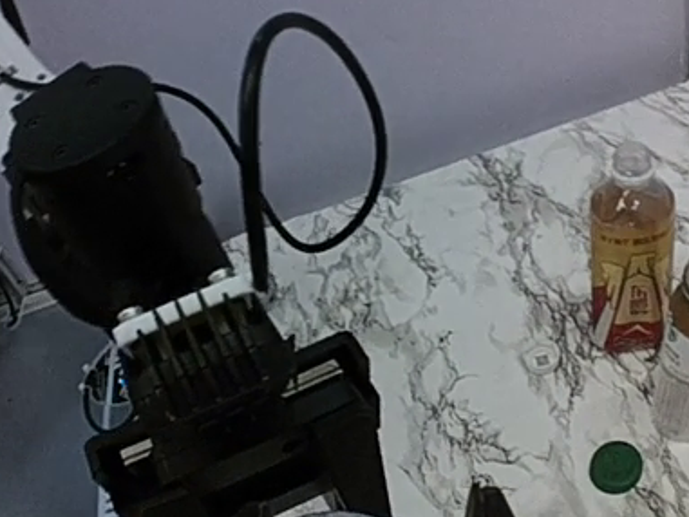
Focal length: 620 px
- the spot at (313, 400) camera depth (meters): 0.197
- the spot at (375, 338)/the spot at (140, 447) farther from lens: spot at (375, 338)
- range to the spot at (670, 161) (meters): 0.640
